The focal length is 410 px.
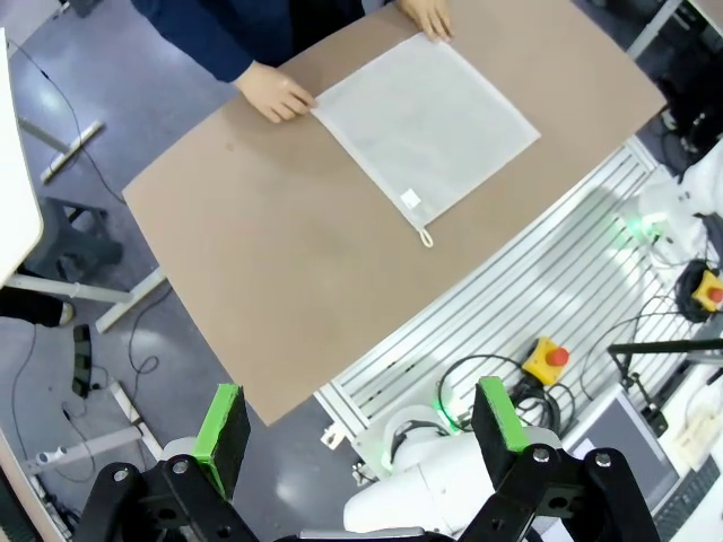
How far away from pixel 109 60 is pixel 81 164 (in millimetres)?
712

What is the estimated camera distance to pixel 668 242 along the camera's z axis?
796mm

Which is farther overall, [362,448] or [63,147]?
[63,147]

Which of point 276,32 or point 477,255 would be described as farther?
point 276,32

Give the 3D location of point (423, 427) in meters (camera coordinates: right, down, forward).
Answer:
(0.113, 0.261, 0.689)

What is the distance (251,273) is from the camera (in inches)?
29.90

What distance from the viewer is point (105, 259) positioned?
163.9cm

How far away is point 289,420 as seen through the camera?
1625mm

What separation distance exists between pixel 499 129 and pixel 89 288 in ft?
4.867

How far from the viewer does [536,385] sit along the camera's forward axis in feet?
2.608

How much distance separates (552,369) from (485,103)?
1.862ft

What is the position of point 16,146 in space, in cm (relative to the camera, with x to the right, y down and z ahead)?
(-102.3, -39.9, 86.5)

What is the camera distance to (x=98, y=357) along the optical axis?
5.542ft

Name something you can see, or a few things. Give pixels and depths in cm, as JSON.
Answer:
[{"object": "white towel", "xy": [425, 119], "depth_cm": 77.6}]

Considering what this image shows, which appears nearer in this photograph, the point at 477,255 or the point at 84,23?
the point at 477,255

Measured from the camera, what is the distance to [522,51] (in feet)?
2.587

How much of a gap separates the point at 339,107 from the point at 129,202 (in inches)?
19.74

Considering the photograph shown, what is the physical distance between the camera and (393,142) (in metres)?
0.773
